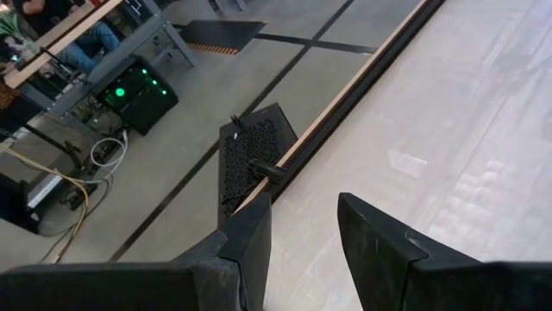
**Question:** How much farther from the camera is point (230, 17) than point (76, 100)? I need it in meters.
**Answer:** Roughly 0.88 m farther from the camera.

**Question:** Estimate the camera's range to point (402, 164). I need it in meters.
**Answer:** It's 0.36 m away.

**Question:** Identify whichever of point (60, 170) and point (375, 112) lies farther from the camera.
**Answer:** Point (60, 170) is farther.

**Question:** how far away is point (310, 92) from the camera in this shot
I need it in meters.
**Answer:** 1.83 m, roughly.

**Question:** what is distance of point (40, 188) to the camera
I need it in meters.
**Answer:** That's 2.29 m.

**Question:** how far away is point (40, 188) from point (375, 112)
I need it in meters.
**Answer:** I get 2.84 m.

